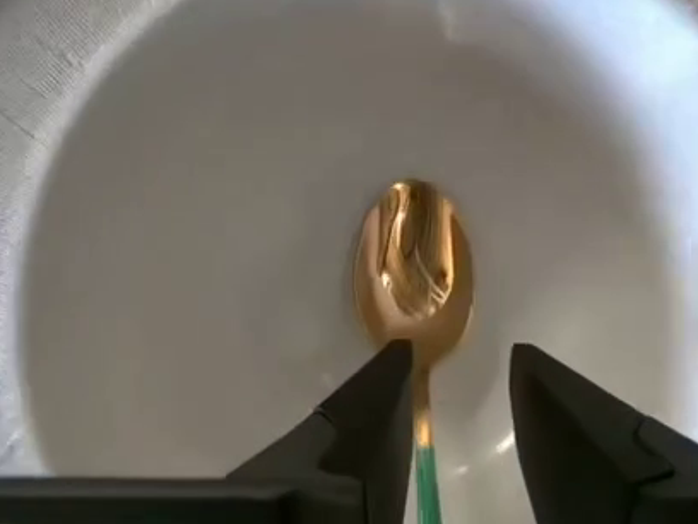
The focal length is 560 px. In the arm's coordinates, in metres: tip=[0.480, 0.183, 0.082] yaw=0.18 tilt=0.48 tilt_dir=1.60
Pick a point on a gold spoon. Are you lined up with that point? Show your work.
Gold spoon: pixel (408, 273)
Where the gripper would land: (440, 361)
Error right in the image ~ -0.010 m
Error up in the image ~ 0.026 m
Image right, in the arm's axes = (cos(yaw), sin(yaw)) = (cos(0.18), sin(0.18)) = (0.984, 0.179)
Image up, in the arm's axes = (-sin(yaw), cos(yaw)) = (-0.179, 0.984)
Move = error right * image right + error up * image up = -0.010 * (0.984, 0.179) + 0.026 * (-0.179, 0.984) = (-0.014, 0.024) m
Target = tip + move = (0.480, 0.183) + (-0.014, 0.024) = (0.466, 0.207) m
Length of the move = sqrt((-0.014)**2 + 0.024**2) = 0.028 m
Lined up (within 0.02 m)? 0.028 >= 0.02, so no
